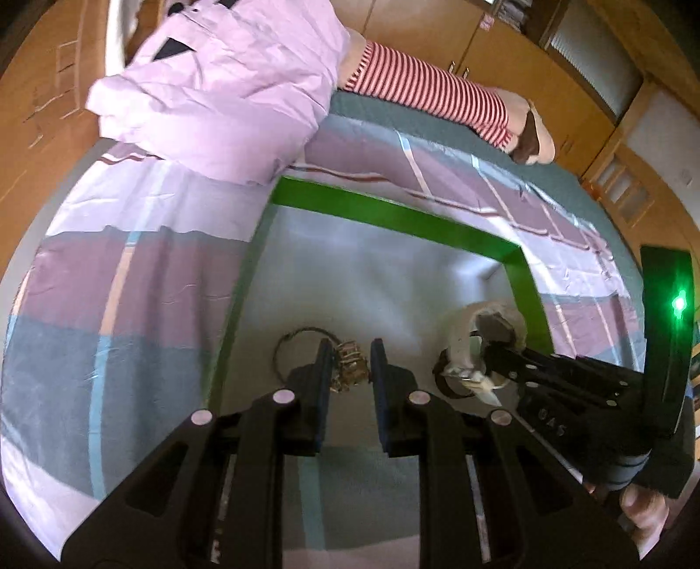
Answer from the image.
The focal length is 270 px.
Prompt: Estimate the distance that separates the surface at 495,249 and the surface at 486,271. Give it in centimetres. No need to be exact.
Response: 4 cm or so.

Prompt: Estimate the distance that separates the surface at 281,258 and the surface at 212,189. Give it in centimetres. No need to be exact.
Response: 14 cm or so.

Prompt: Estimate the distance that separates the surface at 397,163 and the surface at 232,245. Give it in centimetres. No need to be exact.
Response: 32 cm or so.

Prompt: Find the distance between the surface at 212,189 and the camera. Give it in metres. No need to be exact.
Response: Somewhere near 0.29 m.

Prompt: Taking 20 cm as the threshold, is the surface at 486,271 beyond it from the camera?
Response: Yes

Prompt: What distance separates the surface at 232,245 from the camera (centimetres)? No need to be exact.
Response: About 25 cm from the camera.

